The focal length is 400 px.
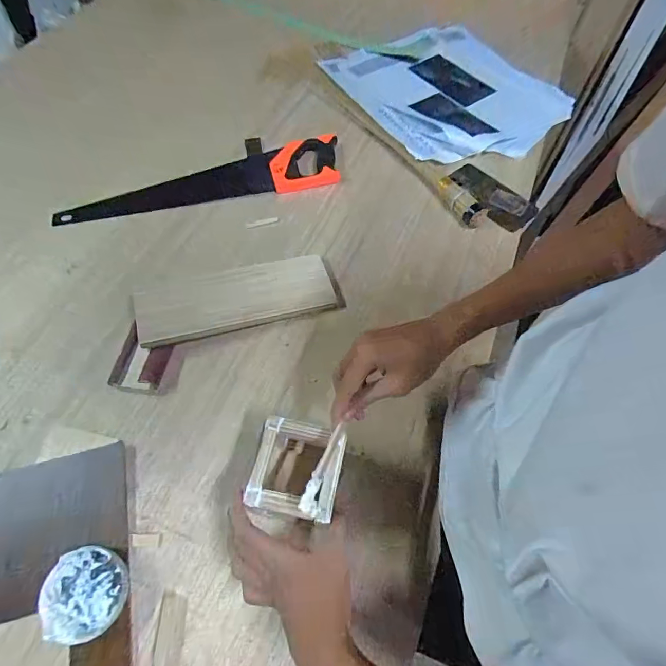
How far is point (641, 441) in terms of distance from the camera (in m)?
0.227

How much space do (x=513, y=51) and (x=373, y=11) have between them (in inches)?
19.74

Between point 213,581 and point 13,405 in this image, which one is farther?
point 13,405

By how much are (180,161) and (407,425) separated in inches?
44.07

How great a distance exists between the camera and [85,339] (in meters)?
0.564

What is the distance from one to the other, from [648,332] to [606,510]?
108 mm

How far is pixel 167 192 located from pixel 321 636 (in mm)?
694

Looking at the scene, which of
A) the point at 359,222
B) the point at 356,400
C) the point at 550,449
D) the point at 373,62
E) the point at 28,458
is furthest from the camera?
the point at 373,62

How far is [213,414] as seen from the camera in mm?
544

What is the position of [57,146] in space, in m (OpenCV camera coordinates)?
(-0.743, -0.502, 1.083)

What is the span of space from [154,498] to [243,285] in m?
0.310

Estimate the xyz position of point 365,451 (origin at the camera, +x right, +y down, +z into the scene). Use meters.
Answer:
(0.043, 0.155, 0.524)

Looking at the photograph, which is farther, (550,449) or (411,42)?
(411,42)

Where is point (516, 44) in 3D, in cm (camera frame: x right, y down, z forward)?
(58.5, -92.0, 128.2)

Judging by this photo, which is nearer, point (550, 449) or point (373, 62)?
point (550, 449)

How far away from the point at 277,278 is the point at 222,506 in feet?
1.081

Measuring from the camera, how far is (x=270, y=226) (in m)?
0.709

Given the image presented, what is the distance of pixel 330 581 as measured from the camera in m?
0.357

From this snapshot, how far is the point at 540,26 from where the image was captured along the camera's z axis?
123.6 centimetres

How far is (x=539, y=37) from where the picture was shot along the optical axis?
1265mm

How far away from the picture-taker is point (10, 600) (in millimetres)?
437

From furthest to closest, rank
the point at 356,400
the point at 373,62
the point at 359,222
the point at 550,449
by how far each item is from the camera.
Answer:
the point at 373,62 → the point at 359,222 → the point at 356,400 → the point at 550,449

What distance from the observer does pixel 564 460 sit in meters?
0.276
